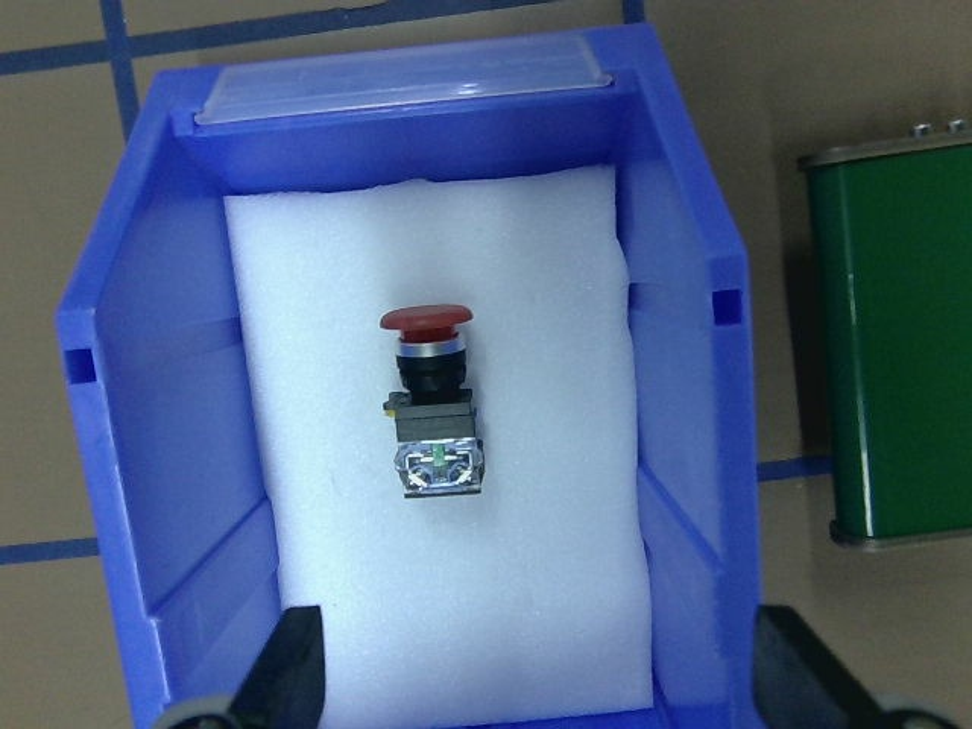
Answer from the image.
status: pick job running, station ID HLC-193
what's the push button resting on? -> It's lying on a white foam sheet inside the blue bin.
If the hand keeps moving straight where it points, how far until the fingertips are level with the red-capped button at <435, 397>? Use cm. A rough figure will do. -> Depth-wise, along the approach, the red-capped button at <435, 397> lies in front of the fingers by 13 centimeters.
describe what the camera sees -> A blue plastic bin lined with white foam holds a red mushroom-head push button, with a green metal container to the right on a brown surface marked with blue lines, and dark gripper fingers at the bottom edge.
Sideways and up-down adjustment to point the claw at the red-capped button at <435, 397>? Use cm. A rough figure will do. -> Relative to where the gripper currently aims, the red-capped button at <435, 397> lies 4 centimeters left and 3 centimeters up.
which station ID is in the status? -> The station ID is HLC-193.
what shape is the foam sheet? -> It's roughly rectangular.
